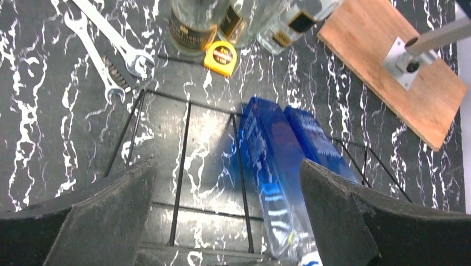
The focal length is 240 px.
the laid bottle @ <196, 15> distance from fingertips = 10.1in
